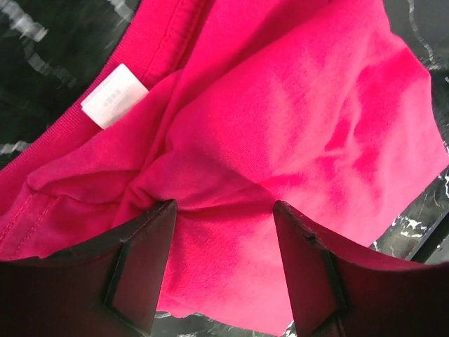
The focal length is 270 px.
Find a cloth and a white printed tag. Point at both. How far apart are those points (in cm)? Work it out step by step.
Cloth: pixel (295, 102), depth ≈ 12.4 cm
White printed tag: pixel (121, 91), depth ≈ 11.8 cm
Difference in the image plane ≈ 7.7 cm
Depth difference = 12.4 - 11.8 = 0.6 cm
Total distance = sqrt(difference in the image plane^2 + depth difference^2) = sqrt(7.7^2 + 0.6^2) = 7.7 cm
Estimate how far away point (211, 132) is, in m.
0.12
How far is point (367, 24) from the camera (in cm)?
12.4
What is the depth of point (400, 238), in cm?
28.2
